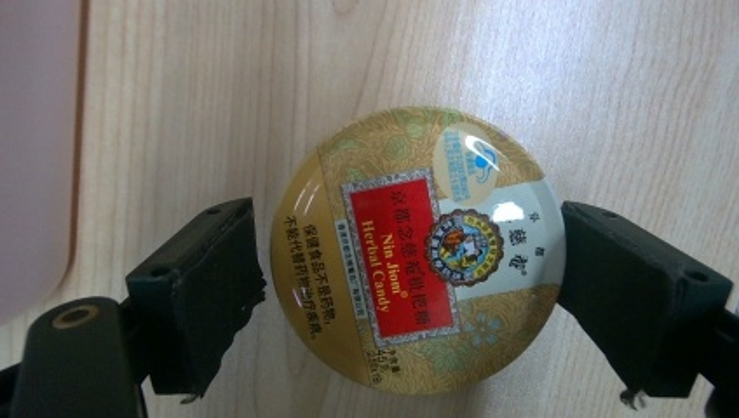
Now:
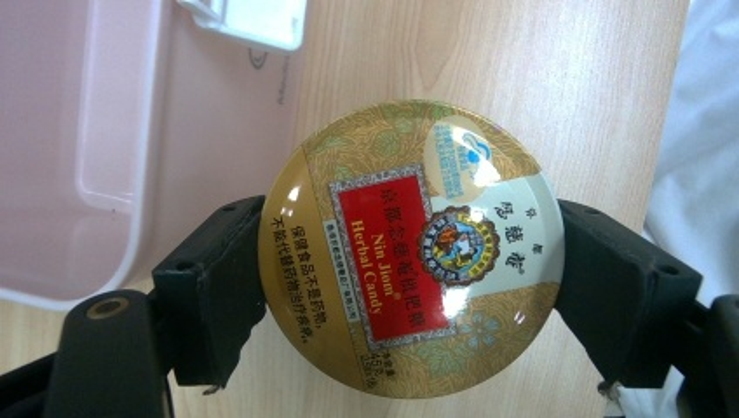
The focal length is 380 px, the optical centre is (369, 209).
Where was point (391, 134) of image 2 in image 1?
moved
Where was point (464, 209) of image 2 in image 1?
moved
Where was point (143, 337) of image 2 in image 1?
on the gripper
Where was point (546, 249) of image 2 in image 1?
moved
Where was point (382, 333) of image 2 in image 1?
moved
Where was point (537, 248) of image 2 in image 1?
moved
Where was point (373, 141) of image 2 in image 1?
moved
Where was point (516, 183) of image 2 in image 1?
moved
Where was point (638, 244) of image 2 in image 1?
on the gripper
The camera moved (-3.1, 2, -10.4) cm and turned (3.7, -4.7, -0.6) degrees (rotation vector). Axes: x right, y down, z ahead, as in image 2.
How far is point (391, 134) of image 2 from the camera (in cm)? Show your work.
In image 1: it moved, so can't triangulate
Depth ~ 8.2 cm
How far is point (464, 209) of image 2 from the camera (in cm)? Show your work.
In image 1: it moved, so can't triangulate
Depth ~ 8.3 cm
